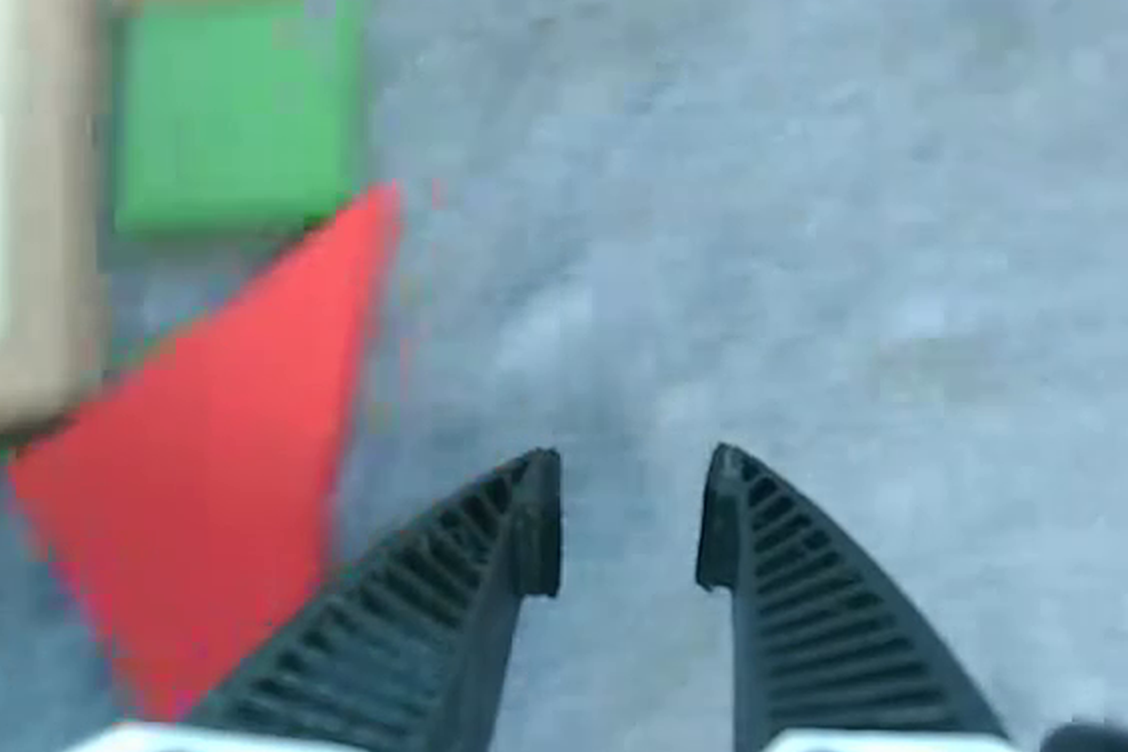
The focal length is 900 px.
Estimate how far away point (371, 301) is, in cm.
13.9
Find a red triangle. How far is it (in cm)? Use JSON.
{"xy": [213, 507], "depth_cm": 13.3}
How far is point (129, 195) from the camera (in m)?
0.141
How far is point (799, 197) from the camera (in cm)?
14.8
